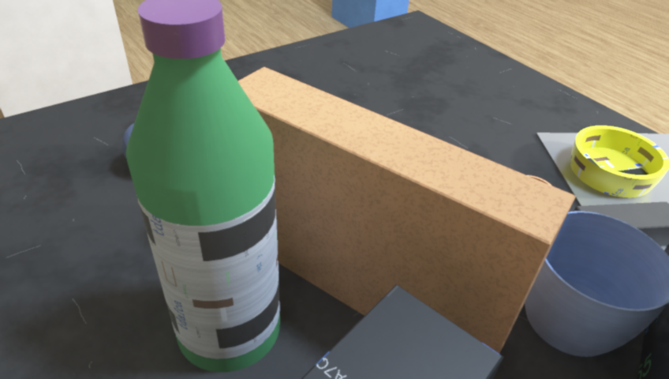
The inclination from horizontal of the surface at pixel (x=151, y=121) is 65°.
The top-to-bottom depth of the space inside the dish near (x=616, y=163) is 2.0 centimetres.
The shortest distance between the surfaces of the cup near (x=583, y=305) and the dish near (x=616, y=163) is 10.6 centimetres.
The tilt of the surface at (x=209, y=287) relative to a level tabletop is 90°.
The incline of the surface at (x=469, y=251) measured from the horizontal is 90°.
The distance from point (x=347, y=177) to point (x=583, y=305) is 14.7 centimetres.
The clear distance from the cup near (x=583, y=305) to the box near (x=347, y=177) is 1.3 centimetres.
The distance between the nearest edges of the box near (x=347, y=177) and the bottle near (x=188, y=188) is 2.6 centimetres.
